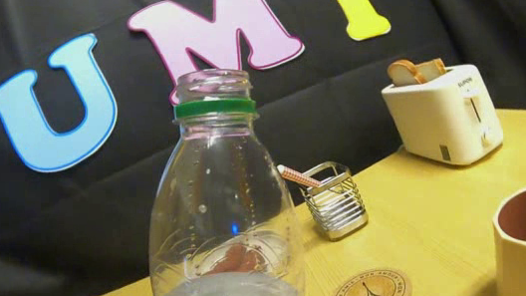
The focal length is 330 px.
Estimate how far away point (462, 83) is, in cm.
39.6
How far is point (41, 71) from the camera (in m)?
0.577
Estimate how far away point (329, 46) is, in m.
0.690
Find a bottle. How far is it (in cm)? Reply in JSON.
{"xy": [225, 244], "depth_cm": 10.2}
